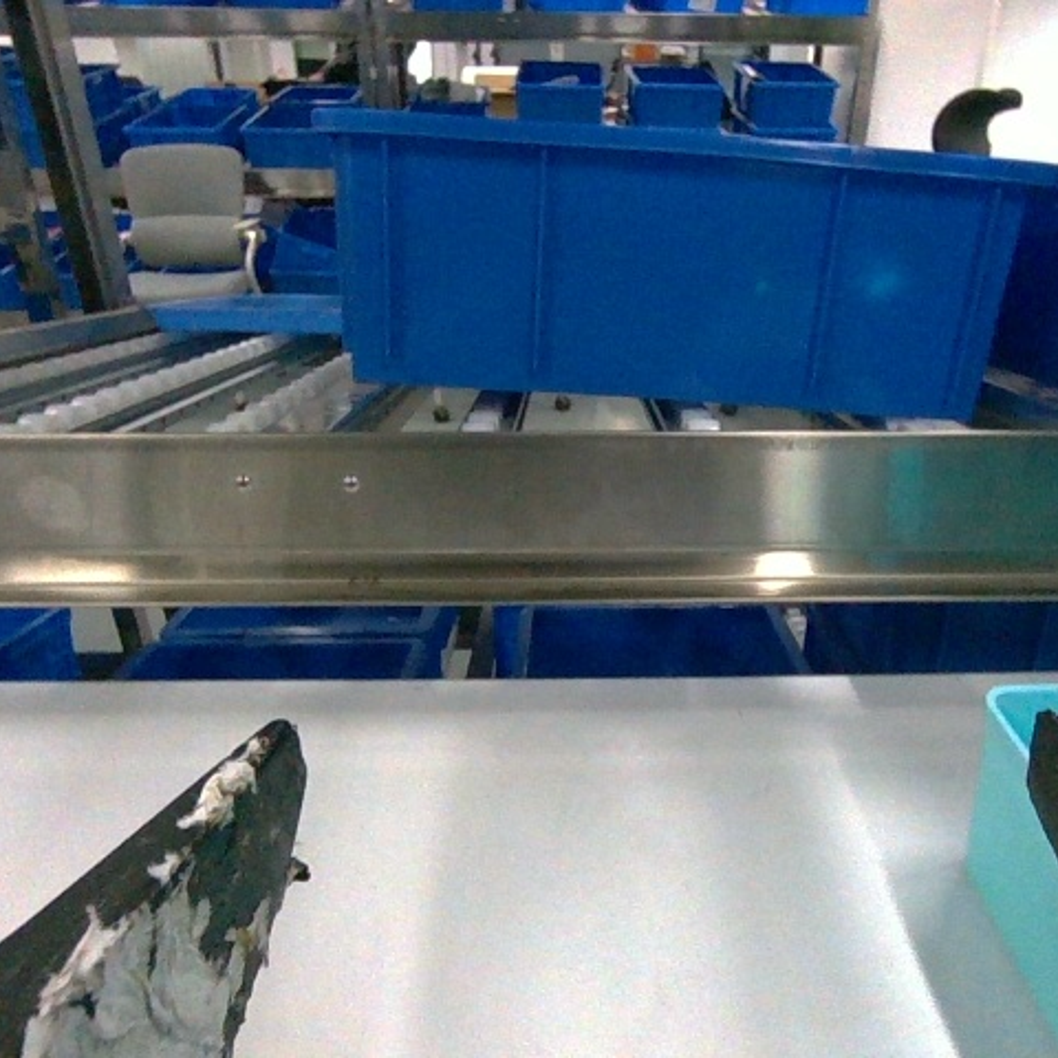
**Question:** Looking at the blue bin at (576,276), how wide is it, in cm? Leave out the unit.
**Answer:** 16.6

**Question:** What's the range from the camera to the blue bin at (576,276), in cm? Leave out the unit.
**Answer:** 58.1

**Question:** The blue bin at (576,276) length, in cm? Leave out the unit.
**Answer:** 43.3

